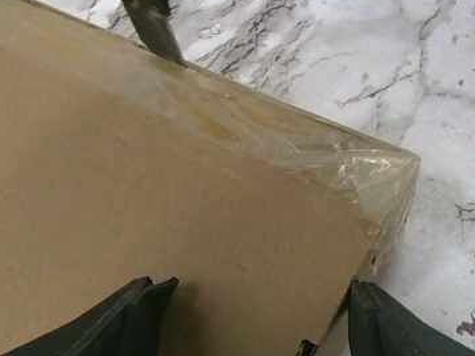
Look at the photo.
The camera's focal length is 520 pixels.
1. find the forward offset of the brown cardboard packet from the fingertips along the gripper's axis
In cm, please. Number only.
4.5
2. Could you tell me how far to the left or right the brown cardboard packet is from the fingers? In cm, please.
left by 7.2
